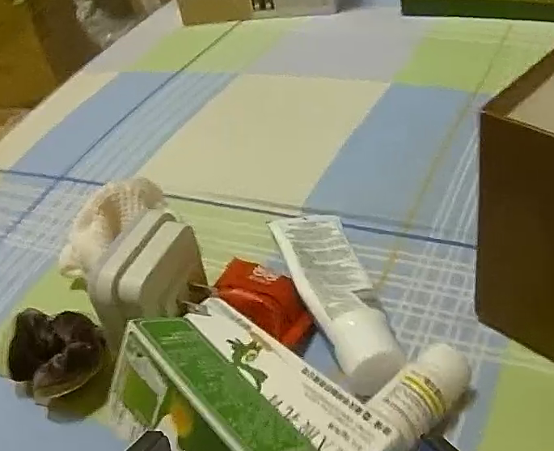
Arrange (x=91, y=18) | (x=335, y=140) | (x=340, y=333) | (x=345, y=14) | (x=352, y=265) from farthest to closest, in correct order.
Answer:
1. (x=91, y=18)
2. (x=345, y=14)
3. (x=335, y=140)
4. (x=352, y=265)
5. (x=340, y=333)

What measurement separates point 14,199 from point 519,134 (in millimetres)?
406

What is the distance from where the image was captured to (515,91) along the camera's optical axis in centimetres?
23.3

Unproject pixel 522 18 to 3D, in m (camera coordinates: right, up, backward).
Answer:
(0.242, 0.214, -0.548)

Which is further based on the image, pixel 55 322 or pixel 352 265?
pixel 352 265

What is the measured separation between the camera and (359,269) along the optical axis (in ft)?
1.077

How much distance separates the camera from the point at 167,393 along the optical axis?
8.90 inches

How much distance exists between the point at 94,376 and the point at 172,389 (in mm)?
106

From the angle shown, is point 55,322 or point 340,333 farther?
point 55,322

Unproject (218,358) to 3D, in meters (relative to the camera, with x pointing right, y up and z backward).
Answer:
(-0.024, -0.053, -0.240)

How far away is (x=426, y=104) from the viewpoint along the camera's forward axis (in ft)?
1.496

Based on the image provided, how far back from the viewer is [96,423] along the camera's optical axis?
28.6cm

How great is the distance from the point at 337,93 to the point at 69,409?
0.324m

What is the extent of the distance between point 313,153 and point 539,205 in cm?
22.9

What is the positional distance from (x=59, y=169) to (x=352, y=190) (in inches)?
10.08

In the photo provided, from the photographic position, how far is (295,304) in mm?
308

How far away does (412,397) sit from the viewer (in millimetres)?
235

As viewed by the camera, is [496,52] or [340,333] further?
[496,52]

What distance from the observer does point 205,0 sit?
64.6cm

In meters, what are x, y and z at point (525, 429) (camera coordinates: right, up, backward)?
(0.110, -0.087, -0.239)

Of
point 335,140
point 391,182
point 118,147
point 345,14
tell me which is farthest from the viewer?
point 345,14

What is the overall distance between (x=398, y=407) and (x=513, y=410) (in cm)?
6.0

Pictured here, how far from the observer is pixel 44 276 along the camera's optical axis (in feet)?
1.270
